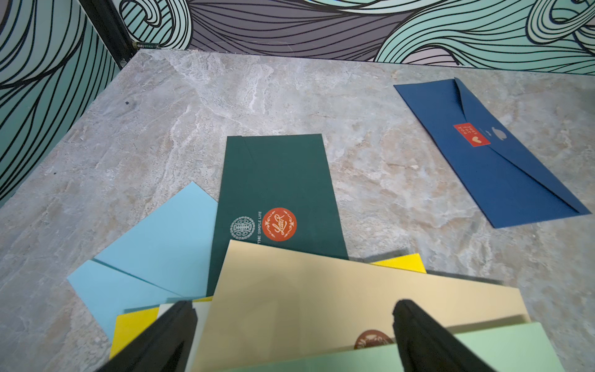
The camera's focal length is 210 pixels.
On a mirror-reversed display of this view, which side of the cream envelope near x=296, y=305 would the blue envelope near x=517, y=192 show up on, left or right? Format: JSON Answer: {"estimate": "left"}
If the robot must leave behind whichever item appears nearer the top of the photo, which of the cream envelope near x=296, y=305 or the round orange seal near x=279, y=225 does it take? Format: JSON Answer: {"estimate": "the cream envelope"}
Would pushing the blue envelope near x=517, y=192 away from the round orange seal send it rightward in this image? Format: JSON Answer: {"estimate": "yes"}
